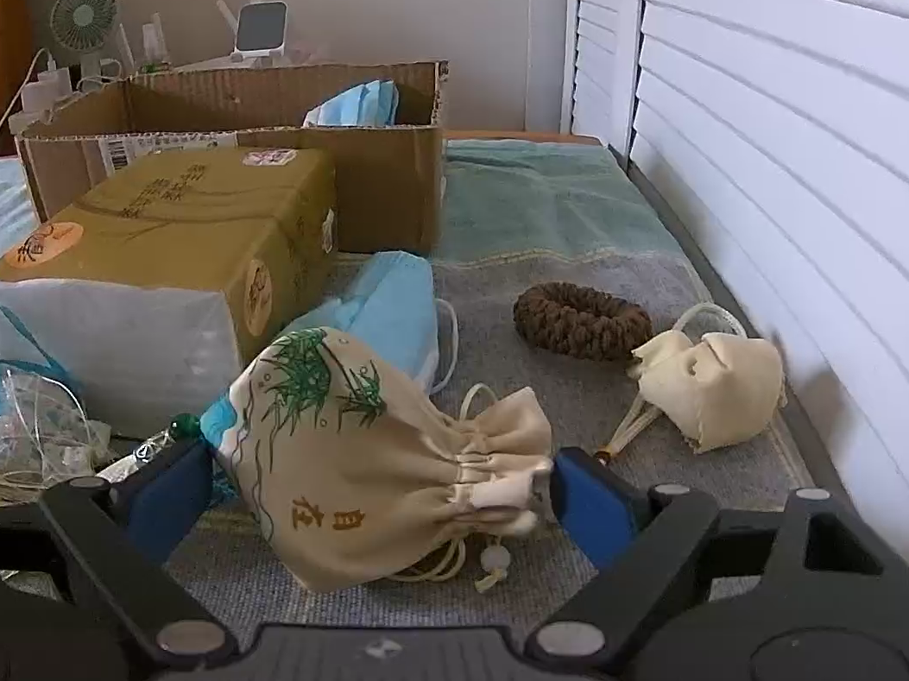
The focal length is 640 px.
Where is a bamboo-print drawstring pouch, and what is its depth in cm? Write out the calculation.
Location: (369, 452)
Edges: (348, 333), (423, 558)
Span in the image = √((423 − 348)² + (558 − 333)²) = 237 px
Real span ≈ 5.1 cm
Depth = focal length × real span / span in the image = 640 × 5.1 / 237 = 13.8 cm
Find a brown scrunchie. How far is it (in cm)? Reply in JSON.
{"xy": [582, 319], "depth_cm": 20.3}
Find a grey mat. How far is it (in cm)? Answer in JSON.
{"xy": [577, 401], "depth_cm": 20.0}
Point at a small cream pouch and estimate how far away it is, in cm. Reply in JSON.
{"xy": [716, 385], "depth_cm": 16.6}
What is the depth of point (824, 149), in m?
0.19
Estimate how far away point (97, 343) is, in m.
0.18
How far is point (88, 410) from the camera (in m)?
0.19
